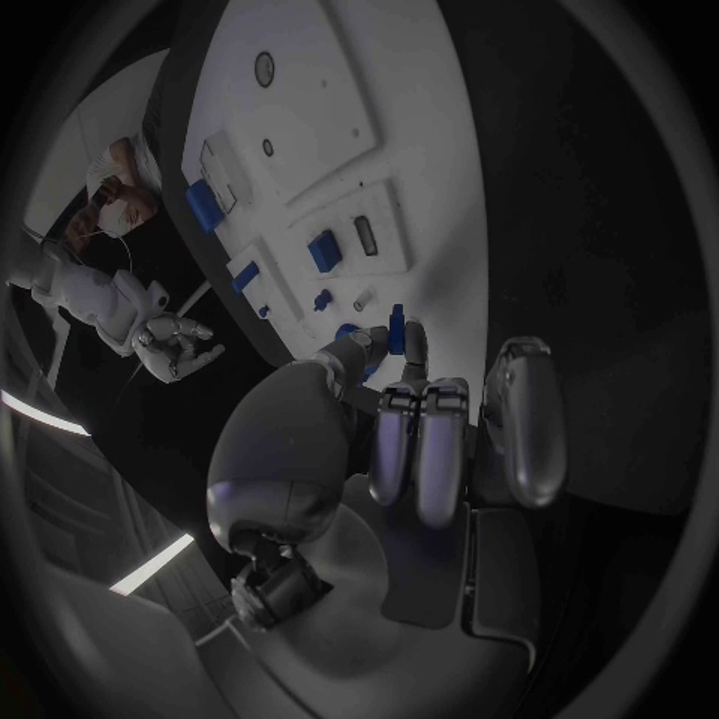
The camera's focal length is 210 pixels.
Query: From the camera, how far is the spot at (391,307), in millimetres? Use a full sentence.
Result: From where the picture was taken, the spot at (391,307) is about 164 millimetres away.
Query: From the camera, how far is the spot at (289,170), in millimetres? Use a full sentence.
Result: From where the picture was taken, the spot at (289,170) is about 118 millimetres away.
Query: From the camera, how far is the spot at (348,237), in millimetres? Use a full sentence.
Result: From where the picture was taken, the spot at (348,237) is about 133 millimetres away.
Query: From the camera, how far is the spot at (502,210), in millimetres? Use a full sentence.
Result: From where the picture was taken, the spot at (502,210) is about 78 millimetres away.
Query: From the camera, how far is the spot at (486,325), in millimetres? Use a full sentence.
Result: From where the picture was taken, the spot at (486,325) is about 123 millimetres away.
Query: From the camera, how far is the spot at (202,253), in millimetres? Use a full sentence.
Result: From where the picture was taken, the spot at (202,253) is about 382 millimetres away.
